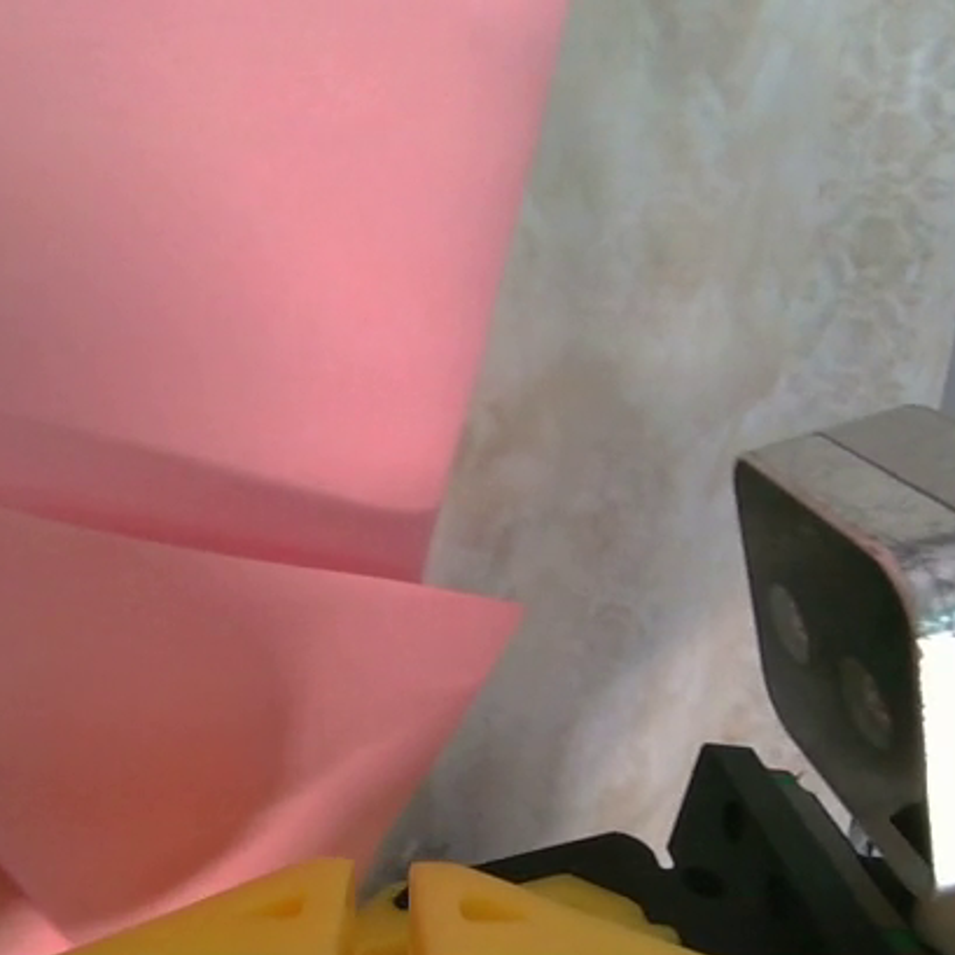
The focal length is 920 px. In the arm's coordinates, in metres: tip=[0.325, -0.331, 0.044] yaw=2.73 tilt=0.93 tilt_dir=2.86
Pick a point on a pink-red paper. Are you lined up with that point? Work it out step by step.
Pink-red paper: pixel (68, 316)
Where the gripper would land if lowered straight down: (190, 802)
Gap right in the picture ≈ -0.010 m
Gap up in the picture ≈ 0.057 m
Picture right, in the arm's axes = (cos(yaw), sin(yaw)) = (cos(2.73), sin(2.73)) = (-0.916, 0.400)
Picture up, in the arm's axes = (-sin(yaw), cos(yaw)) = (-0.400, -0.916)
Move = gap right * picture right + gap up * picture up = -0.010 * (-0.916, 0.400) + 0.057 * (-0.400, -0.916) = (-0.014, -0.056) m
Goal = tip + move = (0.325, -0.331) + (-0.014, -0.056) = (0.311, -0.387) m
Length of the move = sqrt((-0.014)^2 + (-0.056)^2) = 0.058 m
Lined up (within 0.02 m)? 0.058 >= 0.02, so no
